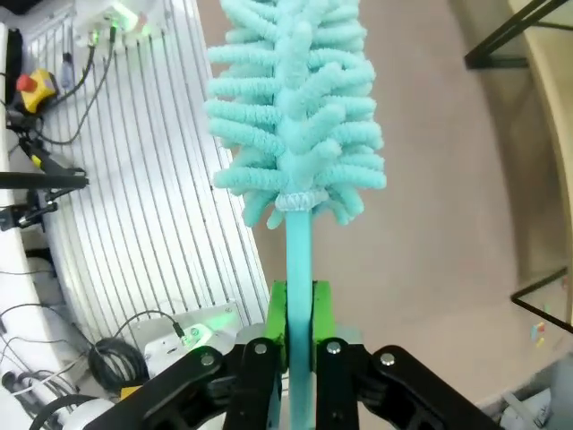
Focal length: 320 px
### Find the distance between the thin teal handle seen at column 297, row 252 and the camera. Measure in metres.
0.116 m

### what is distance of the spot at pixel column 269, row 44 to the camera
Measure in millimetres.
112 mm

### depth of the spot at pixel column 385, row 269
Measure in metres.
0.460 m

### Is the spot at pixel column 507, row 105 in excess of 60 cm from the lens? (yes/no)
No

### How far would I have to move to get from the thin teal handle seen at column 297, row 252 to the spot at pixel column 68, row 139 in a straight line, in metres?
0.723 m

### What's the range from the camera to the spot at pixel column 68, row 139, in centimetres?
60.1 cm

